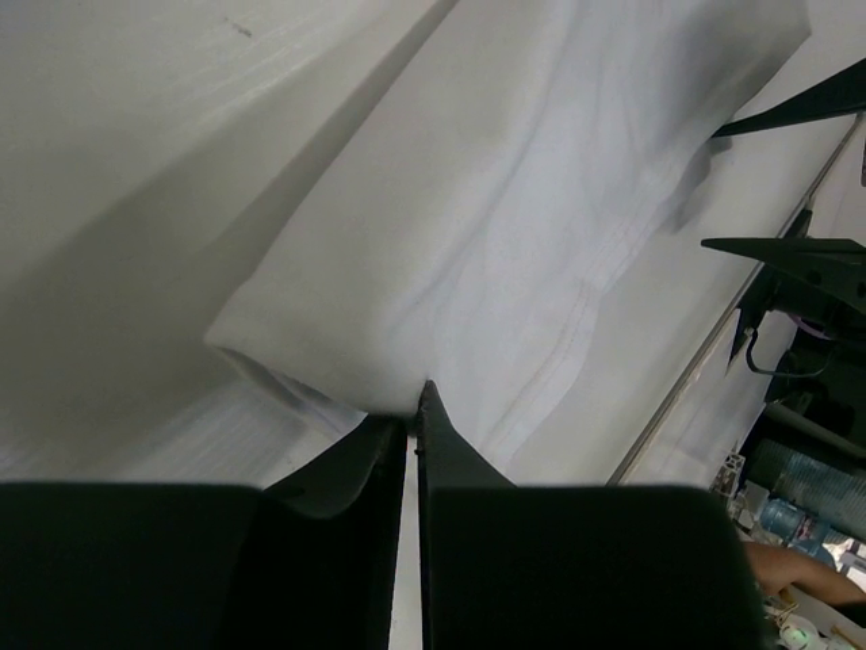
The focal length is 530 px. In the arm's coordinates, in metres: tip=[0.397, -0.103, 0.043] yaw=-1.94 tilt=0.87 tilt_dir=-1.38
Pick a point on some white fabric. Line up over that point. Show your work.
White fabric: at (455, 249)
Going straight down, the gripper lands at: (391, 377)
Gap right in the image ≈ 0.035 m
Gap up in the image ≈ 0.029 m
Image right, in the arm's axes = (cos(yaw), sin(yaw)) = (cos(-1.94), sin(-1.94)) = (-0.361, -0.933)
Image up, in the arm's axes = (-sin(yaw), cos(yaw)) = (0.933, -0.361)
Move = gap right × image right + gap up × image up = 0.035 × (-0.361, -0.933) + 0.029 × (0.933, -0.361) = (0.014, -0.043) m
Target = tip + move = (0.397, -0.103) + (0.014, -0.043) = (0.411, -0.146) m
Length of the move = √(0.014² + (-0.043)²) = 0.045 m
Lined up to begin with (within 0.02 m)? 0.045 ≥ 0.02, so no
